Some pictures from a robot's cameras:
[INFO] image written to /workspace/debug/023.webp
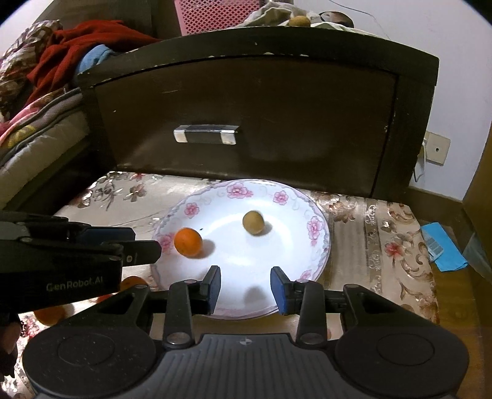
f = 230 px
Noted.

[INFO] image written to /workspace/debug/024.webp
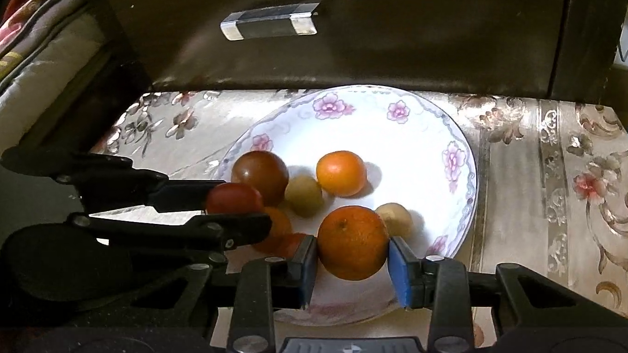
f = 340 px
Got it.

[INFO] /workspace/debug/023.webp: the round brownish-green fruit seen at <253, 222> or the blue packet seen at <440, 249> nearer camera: the round brownish-green fruit
